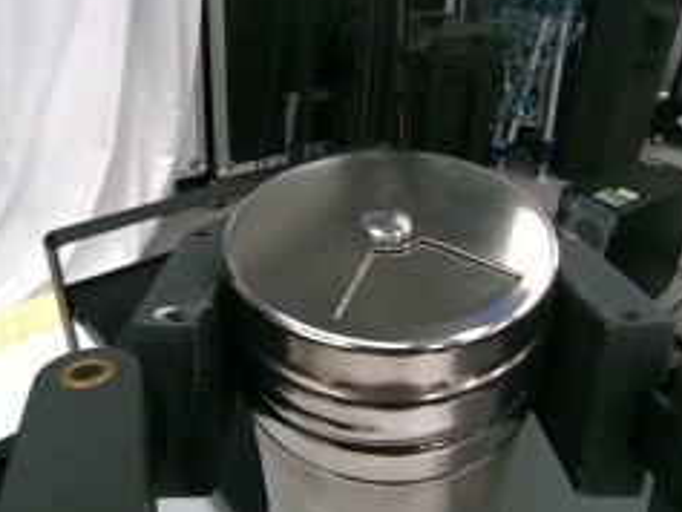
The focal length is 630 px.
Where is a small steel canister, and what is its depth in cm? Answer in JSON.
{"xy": [389, 248], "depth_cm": 8.1}
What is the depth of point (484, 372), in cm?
7.2
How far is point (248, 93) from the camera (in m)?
2.016
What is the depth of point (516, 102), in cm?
220.1
